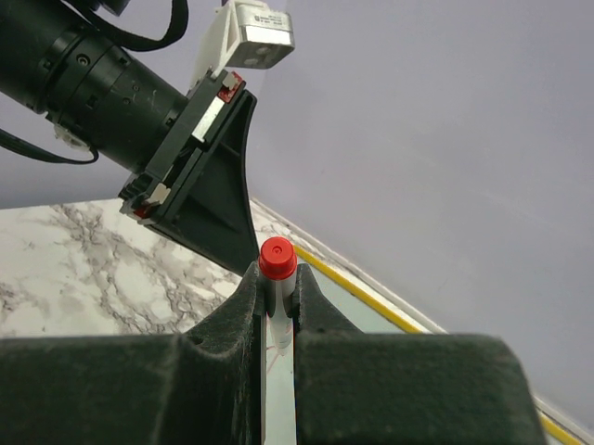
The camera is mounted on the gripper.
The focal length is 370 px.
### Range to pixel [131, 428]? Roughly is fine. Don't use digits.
Three centimetres

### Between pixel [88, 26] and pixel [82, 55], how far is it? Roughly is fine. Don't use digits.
Two centimetres

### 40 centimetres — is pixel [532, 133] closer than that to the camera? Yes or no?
No

